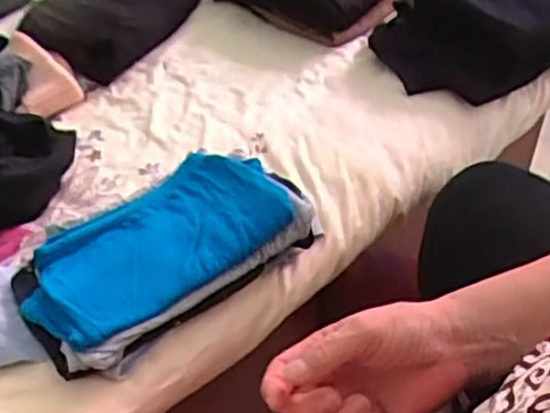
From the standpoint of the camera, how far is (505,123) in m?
0.844

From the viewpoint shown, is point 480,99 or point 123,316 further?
point 480,99

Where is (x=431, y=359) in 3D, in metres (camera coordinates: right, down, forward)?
(0.099, 0.097, 0.445)

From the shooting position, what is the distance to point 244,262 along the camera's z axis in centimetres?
60.3

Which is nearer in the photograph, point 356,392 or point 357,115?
point 356,392

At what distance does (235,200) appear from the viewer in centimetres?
62.4

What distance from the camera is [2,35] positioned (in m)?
0.988

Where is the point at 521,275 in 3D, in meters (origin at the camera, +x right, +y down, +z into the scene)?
(0.169, 0.047, 0.478)

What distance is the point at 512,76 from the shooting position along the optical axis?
84.8 cm

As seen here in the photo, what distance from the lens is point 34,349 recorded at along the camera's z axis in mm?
572

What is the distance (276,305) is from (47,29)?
500mm

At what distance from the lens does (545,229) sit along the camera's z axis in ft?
2.461

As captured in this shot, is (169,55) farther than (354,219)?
Yes

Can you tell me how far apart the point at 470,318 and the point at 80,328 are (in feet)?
0.945

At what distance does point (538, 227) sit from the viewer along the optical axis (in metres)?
0.748

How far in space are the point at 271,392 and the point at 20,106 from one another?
21.82 inches

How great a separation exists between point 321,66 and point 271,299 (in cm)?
39.2

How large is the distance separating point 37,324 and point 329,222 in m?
0.284

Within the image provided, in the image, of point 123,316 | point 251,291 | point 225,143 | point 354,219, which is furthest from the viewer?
point 225,143

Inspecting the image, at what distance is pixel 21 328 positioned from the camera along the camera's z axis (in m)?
0.584

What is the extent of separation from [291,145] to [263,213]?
0.626 ft

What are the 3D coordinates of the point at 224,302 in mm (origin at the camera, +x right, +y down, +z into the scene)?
(-43, 82, 607)

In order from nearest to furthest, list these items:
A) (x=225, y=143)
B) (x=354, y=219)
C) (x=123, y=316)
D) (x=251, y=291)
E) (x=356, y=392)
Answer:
(x=356, y=392)
(x=123, y=316)
(x=251, y=291)
(x=354, y=219)
(x=225, y=143)
